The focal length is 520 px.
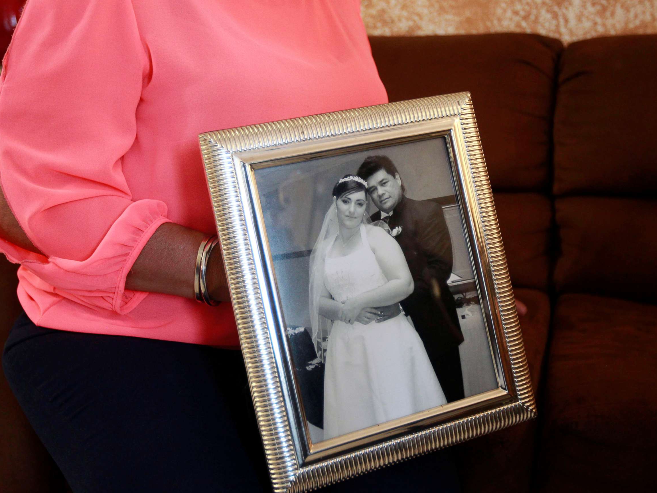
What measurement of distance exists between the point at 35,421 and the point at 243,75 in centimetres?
55

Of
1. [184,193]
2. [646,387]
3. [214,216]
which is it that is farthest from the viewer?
[646,387]

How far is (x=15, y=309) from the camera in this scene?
1.01 meters

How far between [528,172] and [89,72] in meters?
1.12

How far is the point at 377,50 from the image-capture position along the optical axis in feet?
4.81

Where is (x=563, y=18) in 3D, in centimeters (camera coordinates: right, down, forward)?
(68, -66, 152)

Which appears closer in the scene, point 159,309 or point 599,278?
point 159,309

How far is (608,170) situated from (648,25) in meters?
0.52

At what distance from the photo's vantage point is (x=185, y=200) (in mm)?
696

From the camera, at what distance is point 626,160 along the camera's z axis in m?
1.25

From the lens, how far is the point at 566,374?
96cm

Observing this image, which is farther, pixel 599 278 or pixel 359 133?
pixel 599 278

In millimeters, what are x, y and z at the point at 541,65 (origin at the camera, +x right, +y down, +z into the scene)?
(561, -478, 1374)

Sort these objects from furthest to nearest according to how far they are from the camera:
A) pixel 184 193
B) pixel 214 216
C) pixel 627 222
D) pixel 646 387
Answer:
1. pixel 627 222
2. pixel 646 387
3. pixel 184 193
4. pixel 214 216

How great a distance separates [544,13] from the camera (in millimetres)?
1530

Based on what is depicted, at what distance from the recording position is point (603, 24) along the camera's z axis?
1495 millimetres

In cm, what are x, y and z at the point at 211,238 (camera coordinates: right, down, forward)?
(-15, -1, 64)

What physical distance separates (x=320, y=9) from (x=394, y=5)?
91cm

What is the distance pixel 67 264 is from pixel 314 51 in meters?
0.47

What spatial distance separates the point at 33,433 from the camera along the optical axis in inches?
36.5

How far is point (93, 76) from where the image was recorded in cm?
59

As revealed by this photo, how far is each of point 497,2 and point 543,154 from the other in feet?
1.72

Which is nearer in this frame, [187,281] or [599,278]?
[187,281]
